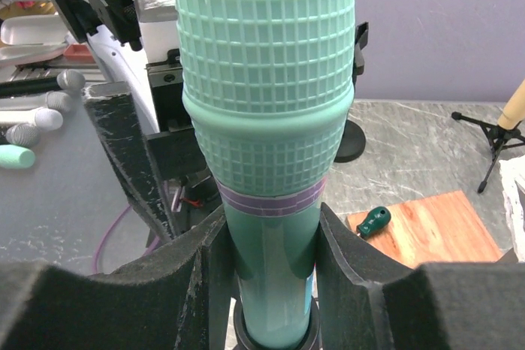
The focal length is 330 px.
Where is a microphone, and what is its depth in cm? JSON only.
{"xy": [42, 117], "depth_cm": 65.4}
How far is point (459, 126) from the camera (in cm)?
69.8
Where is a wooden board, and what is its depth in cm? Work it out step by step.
Location: (435, 233)
Endpoints: (376, 233), (484, 225)
Span in pixels = √((484 - 376)² + (233 - 225)²) = 108 px
Real span ≈ 18.5 cm
Distance from the camera = focal length × real span / span in pixels = 330 × 18.5 / 108 = 56.5 cm
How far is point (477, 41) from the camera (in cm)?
66.3
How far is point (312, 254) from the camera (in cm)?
12.0
